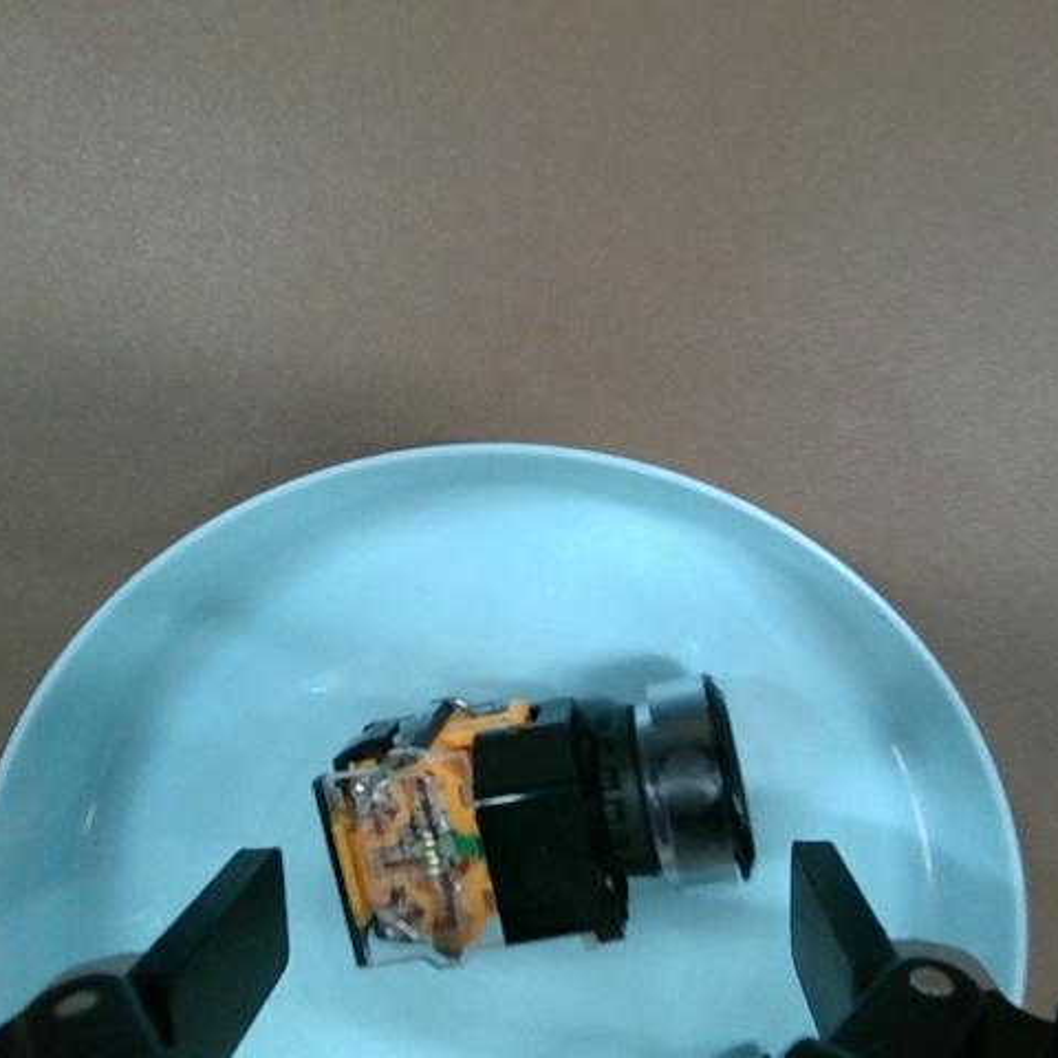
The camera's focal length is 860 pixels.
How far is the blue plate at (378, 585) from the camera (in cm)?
14.8
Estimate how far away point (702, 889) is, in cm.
16.8
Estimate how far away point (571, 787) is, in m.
0.134
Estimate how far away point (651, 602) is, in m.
0.160
